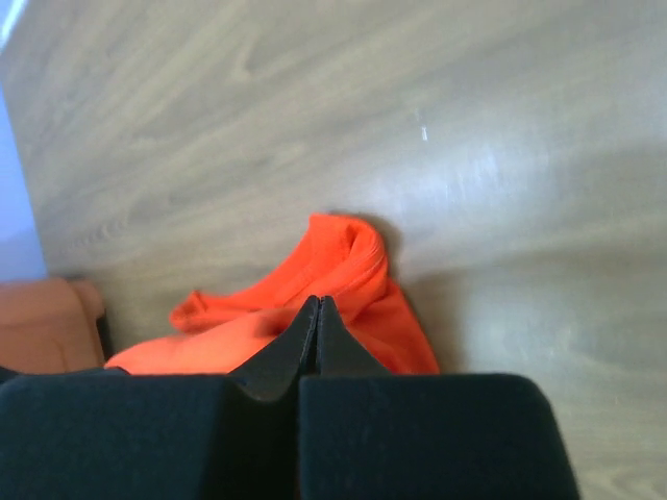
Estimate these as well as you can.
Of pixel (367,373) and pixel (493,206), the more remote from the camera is pixel (493,206).
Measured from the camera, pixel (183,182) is 0.37 m away.
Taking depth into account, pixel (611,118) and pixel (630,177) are 0.03 m apart.
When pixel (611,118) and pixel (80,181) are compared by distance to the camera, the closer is pixel (611,118).
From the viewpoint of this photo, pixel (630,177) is 0.17 m away.
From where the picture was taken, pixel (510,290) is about 0.21 m away.
